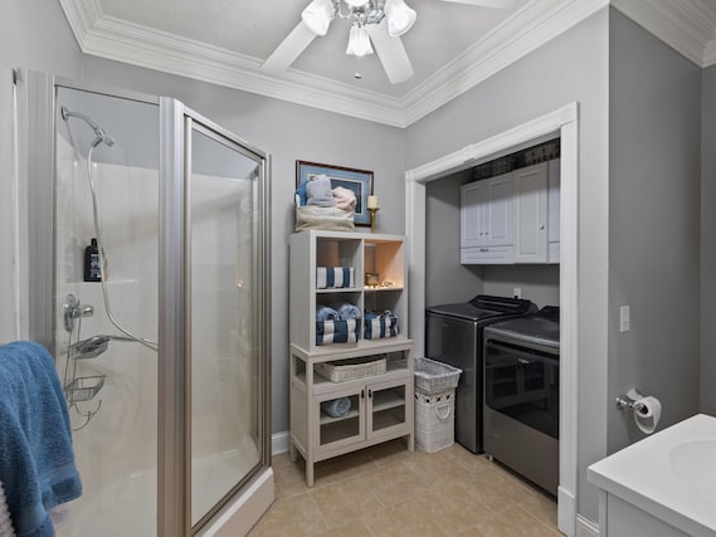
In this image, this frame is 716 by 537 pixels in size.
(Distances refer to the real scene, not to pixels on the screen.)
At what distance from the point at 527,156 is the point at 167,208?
2574 millimetres

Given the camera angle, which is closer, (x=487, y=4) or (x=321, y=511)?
(x=487, y=4)

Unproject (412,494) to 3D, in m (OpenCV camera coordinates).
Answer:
(0.31, 1.28, 1.93)

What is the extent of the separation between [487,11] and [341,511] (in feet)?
8.82

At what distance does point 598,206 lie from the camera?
1.50m

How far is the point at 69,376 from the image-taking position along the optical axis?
141 centimetres

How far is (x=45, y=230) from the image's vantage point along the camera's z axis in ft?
3.95

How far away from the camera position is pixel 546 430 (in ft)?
6.08

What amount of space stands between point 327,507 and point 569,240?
1.85m

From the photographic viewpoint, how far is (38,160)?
3.88ft

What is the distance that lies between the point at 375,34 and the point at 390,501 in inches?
91.1

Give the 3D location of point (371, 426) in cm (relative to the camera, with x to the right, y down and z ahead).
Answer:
(9, 103, 223)

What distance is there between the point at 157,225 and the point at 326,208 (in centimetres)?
110

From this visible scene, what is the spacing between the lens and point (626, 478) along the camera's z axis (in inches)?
37.1

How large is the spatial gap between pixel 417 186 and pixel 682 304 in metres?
1.79

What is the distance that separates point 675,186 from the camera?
1768mm

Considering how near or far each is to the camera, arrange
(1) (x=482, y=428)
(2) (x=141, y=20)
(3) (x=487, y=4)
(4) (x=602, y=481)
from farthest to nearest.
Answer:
(1) (x=482, y=428) → (2) (x=141, y=20) → (3) (x=487, y=4) → (4) (x=602, y=481)

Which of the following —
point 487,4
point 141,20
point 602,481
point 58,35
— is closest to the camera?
point 602,481

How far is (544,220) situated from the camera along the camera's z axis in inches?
93.4

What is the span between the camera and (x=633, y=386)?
1.58 meters

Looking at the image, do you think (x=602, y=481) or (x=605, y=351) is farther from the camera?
(x=605, y=351)

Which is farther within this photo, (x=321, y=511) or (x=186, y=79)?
(x=186, y=79)

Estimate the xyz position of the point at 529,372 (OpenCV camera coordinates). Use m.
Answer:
(0.98, 0.60, 1.94)
